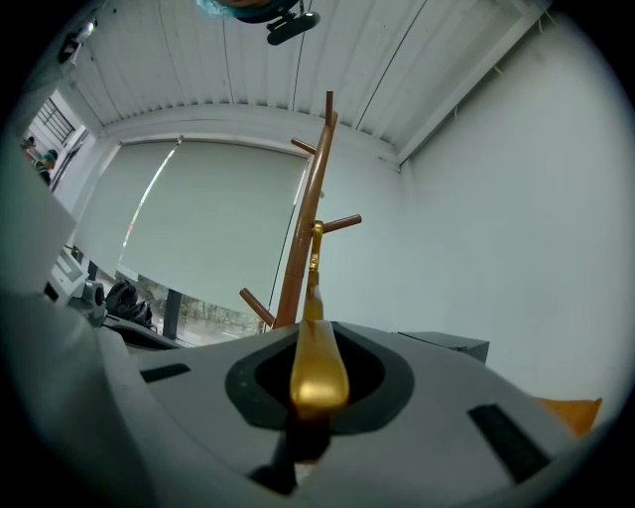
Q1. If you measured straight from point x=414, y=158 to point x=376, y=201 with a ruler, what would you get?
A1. As the crow flies, point x=414, y=158 to point x=376, y=201 is 0.8 m.

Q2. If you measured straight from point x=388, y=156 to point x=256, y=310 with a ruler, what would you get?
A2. As the crow flies, point x=388, y=156 to point x=256, y=310 is 1.9 m.

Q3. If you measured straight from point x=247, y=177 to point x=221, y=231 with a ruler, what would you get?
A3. As the crow flies, point x=247, y=177 to point x=221, y=231 is 0.6 m.

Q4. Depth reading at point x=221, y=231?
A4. The depth at point x=221, y=231 is 1.2 m.

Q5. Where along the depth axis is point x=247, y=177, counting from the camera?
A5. The estimated depth of point x=247, y=177 from the camera is 1.3 m.

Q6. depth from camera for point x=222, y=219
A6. The camera is separated from point x=222, y=219 by 1.2 m.

